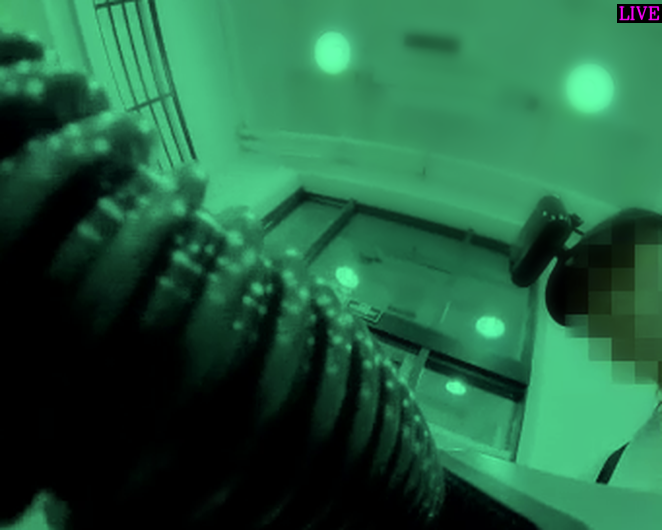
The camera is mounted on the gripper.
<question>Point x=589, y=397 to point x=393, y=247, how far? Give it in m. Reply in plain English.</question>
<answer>The segment joining point x=589, y=397 and point x=393, y=247 has a length of 2.75m.</answer>
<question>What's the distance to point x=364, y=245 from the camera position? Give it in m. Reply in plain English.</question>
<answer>From the lens, point x=364, y=245 is about 3.85m away.</answer>
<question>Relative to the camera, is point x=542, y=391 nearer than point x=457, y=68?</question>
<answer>yes</answer>
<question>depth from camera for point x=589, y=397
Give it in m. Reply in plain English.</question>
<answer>Point x=589, y=397 appears at a camera distance of 1.57m.</answer>
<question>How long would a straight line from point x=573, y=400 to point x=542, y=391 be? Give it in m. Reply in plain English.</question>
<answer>The segment joining point x=573, y=400 and point x=542, y=391 has a length of 0.26m.</answer>
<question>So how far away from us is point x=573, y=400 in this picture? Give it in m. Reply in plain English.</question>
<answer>From the viewpoint of this photo, point x=573, y=400 is 1.58m away.</answer>
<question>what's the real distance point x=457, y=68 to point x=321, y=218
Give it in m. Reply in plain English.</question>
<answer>Point x=457, y=68 and point x=321, y=218 are 2.76m apart.</answer>
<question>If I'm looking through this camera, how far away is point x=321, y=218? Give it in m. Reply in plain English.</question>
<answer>Point x=321, y=218 lies at roughly 4.42m from the camera.</answer>
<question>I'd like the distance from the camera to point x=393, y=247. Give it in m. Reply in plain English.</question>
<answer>Point x=393, y=247 is at a depth of 3.78m.</answer>
